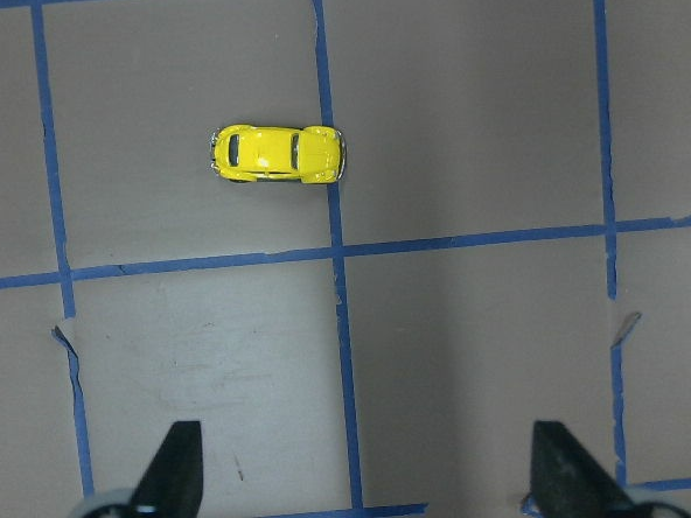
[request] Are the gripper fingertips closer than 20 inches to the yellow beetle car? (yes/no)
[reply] Yes.
